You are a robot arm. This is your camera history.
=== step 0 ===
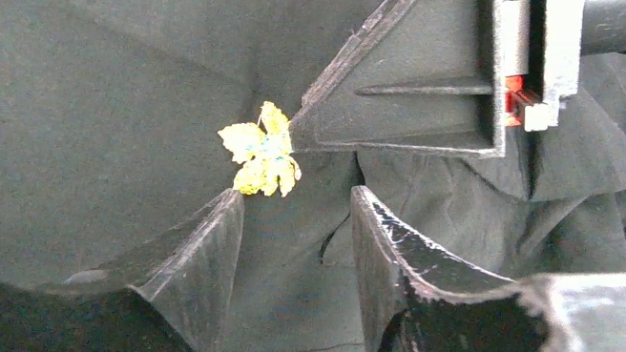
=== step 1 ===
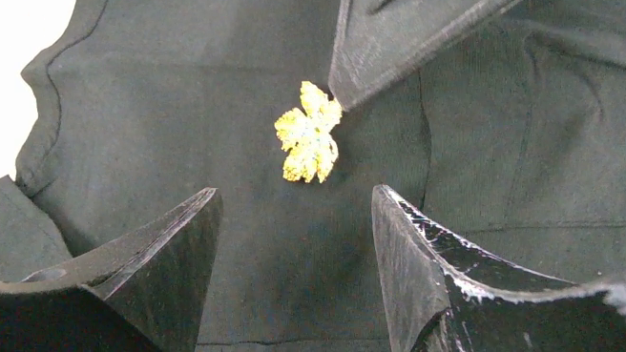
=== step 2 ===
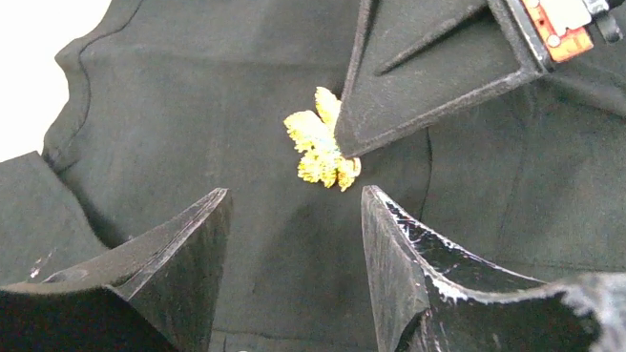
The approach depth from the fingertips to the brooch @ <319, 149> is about 3.3 centimeters.
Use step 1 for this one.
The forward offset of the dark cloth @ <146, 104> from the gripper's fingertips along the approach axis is 5.7 centimeters.
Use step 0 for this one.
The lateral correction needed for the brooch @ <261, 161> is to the left.
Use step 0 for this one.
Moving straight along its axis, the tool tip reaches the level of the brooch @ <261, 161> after 2.9 centimeters.
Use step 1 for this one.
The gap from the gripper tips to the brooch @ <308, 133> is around 3.5 centimeters.
